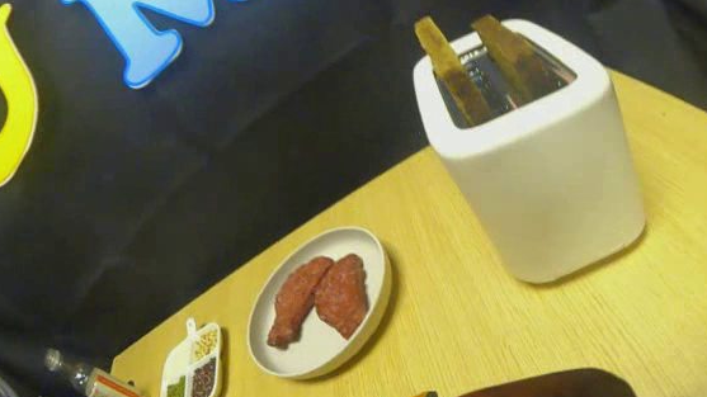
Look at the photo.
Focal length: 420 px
The camera sees the point at column 399, row 168 at a depth of 55.6 centimetres.
The estimated distance from the white toaster at pixel column 536, row 159 to the point at column 399, row 168 is 35.5 centimetres.
From the viewpoint of this photo, the white toaster at pixel column 536, row 159 is 20.4 centimetres away.
distance from the point at column 462, row 369 to the point at column 178, row 36 is roughly 60.1 centimetres
The range from the camera to the point at column 465, row 282 is 33.6 centimetres.
Looking through the camera, the point at column 178, row 36 is about 51.9 centimetres away.
Comparing the point at column 564, row 354 and the point at column 396, row 88, the smaller distance from the camera belongs to the point at column 564, row 354.
The z-distance from the camera to the point at column 550, row 89 is 21.2 centimetres.
